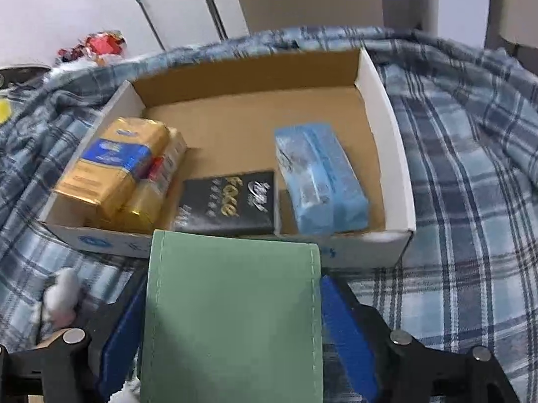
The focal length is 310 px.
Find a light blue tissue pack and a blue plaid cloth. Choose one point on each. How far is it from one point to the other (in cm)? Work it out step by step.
Light blue tissue pack: at (327, 195), depth ~ 16.3 cm
Blue plaid cloth: at (475, 151), depth ~ 17.7 cm
Gap across the image ~ 13.9 cm
Depth gap = 17.7 - 16.3 = 1.4 cm
Straight-line distance = sqrt(gap across the image**2 + depth gap**2) = sqrt(13.9**2 + 1.4**2) = 14.0 cm
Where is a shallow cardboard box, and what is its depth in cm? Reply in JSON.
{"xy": [228, 108], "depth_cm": 28.3}
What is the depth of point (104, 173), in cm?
20.1
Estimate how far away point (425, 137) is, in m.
0.20
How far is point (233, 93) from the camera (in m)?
0.29
